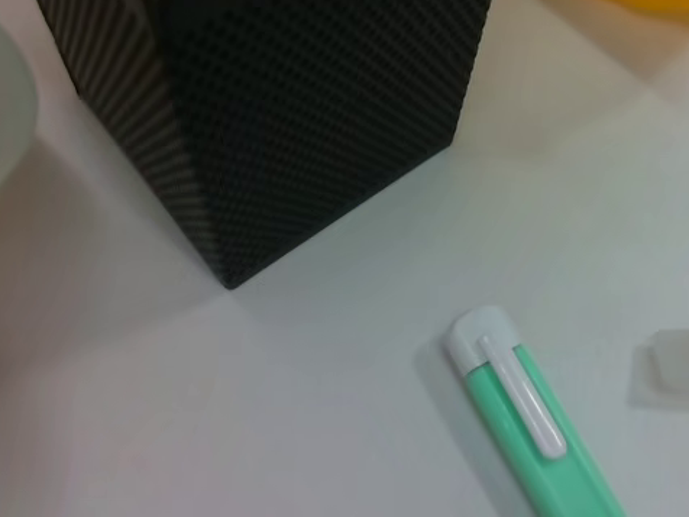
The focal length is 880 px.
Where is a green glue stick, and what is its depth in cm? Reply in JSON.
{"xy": [534, 436], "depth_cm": 19.0}
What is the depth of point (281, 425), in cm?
19.8
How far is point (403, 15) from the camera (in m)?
0.16
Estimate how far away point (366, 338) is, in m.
0.21
